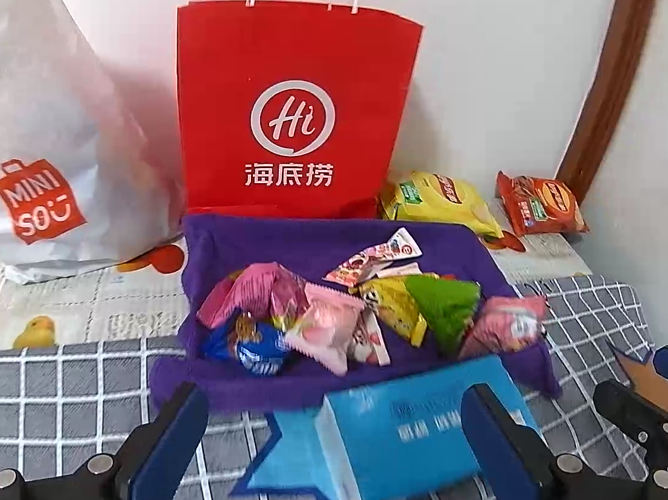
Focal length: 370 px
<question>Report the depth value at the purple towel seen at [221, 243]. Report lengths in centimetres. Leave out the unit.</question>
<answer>39.0</answer>
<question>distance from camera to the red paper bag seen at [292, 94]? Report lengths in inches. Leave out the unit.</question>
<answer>12.6</answer>
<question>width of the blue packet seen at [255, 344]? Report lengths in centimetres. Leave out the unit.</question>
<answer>3.6</answer>
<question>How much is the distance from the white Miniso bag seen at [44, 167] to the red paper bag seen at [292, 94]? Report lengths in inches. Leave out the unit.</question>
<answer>9.8</answer>
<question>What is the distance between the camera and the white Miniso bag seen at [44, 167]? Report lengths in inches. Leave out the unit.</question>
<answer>9.8</answer>
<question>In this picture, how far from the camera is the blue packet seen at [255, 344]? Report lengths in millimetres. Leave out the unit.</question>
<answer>279</answer>
